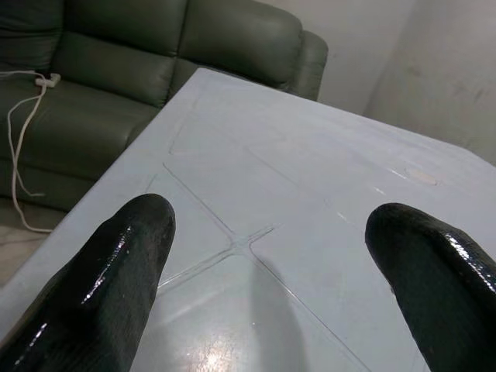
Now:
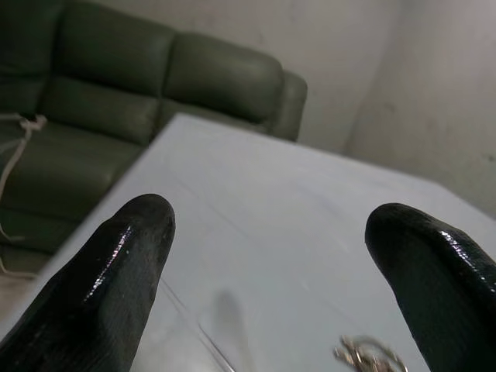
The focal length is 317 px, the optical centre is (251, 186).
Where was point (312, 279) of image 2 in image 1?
[352, 223]
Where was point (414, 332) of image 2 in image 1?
on the gripper
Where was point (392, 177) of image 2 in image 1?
[418, 140]
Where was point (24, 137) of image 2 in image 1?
[40, 94]
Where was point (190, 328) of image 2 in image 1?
[236, 257]
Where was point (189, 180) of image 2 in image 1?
[217, 127]
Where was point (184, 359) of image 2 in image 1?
[234, 284]
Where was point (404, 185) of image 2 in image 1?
[432, 147]
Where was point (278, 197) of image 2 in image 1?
[307, 148]
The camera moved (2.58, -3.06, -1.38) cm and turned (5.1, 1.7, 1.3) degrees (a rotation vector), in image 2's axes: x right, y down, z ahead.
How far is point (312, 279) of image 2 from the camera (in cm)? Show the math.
Match in image 1: (352, 223)
Lens distortion: small
Without the rotation = (352, 223) rotated by (-5.1, -1.7, -1.3) degrees = (344, 249)
Shift in x = 344 - 312 = 32 px
Pixels from centre = 344 - 251 = 93 px
Depth = (focal length * move right - pixels from centre * move ahead) / shift = (317 * 2.58 - 93 * (-1.38)) / 32 = (817.86 - (-128.34)) / 32 = 946.2 / 32 = 29.6 cm
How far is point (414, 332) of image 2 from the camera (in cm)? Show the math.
Match in image 1: it moves with the camera, so can't triangulate
Depth ≈ 8.1 cm
